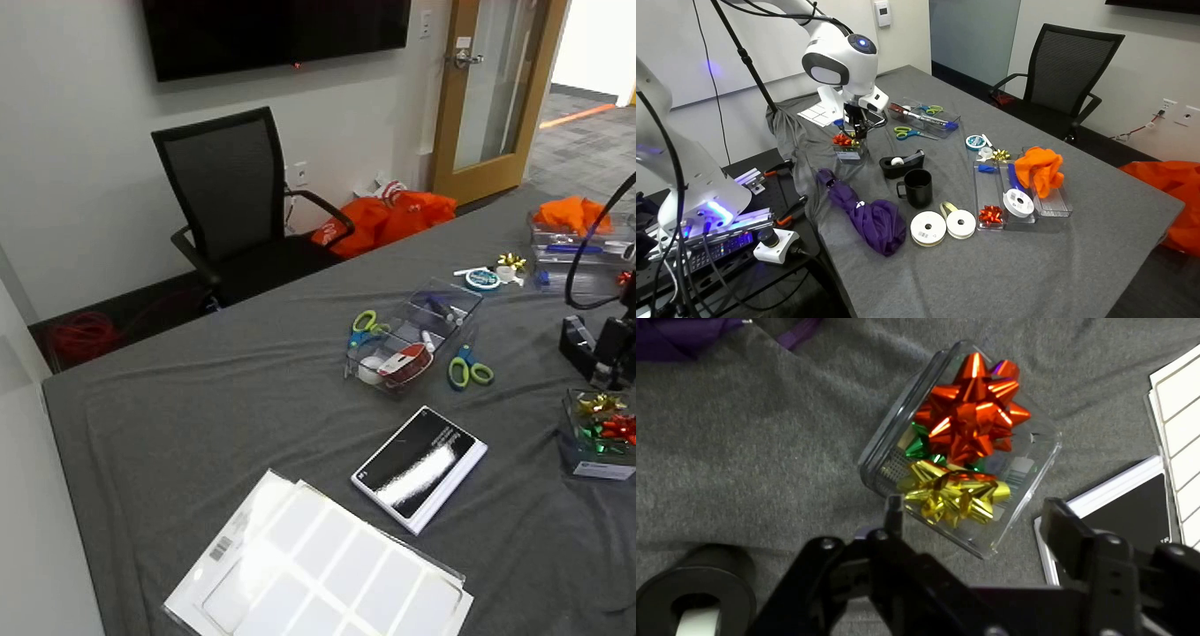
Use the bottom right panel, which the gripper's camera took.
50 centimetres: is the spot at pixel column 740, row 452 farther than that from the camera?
No.

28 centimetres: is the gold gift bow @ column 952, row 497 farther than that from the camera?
No.

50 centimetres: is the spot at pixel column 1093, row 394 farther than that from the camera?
No.

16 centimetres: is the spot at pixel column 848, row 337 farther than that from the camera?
Yes.

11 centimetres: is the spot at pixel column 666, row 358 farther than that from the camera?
Yes.

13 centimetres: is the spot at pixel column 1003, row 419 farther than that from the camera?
Yes.

